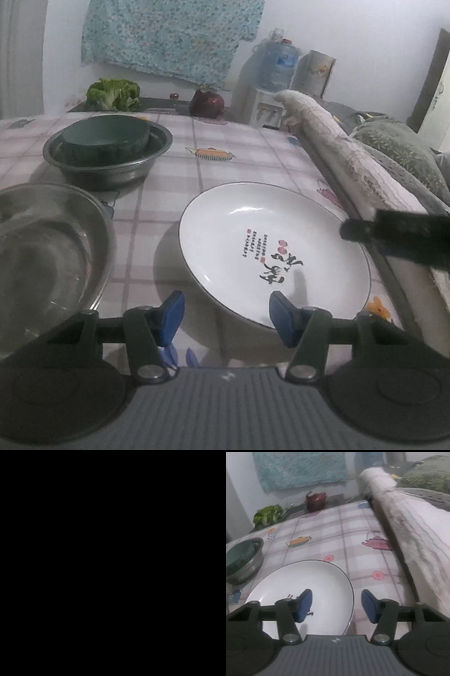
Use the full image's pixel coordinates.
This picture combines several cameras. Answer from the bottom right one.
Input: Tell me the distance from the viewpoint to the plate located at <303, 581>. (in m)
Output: About 0.261 m.
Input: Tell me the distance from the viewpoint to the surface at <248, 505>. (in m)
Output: About 1.613 m.
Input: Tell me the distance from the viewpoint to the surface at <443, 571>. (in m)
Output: About 0.152 m.
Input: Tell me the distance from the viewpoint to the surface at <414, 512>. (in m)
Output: About 0.259 m.
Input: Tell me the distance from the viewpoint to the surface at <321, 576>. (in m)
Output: About 0.250 m.
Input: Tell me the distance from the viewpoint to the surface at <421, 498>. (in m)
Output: About 0.323 m.
